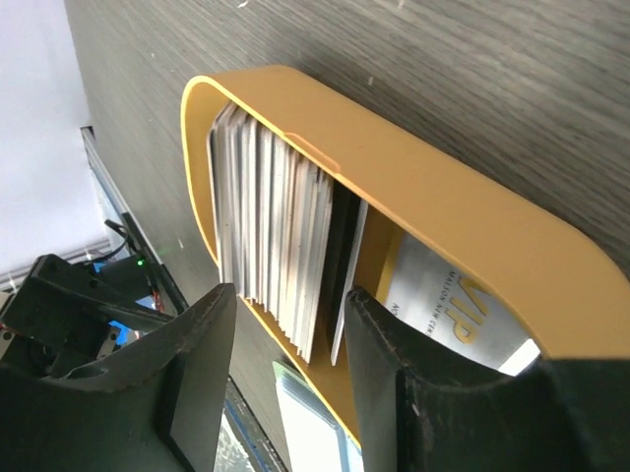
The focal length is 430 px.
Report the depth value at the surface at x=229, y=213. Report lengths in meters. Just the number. 0.169
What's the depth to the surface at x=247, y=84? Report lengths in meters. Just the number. 0.145
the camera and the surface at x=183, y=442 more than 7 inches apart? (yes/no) No
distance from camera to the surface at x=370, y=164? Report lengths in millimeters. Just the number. 115
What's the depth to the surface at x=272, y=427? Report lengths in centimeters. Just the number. 39.3
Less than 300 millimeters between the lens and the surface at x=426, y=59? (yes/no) Yes
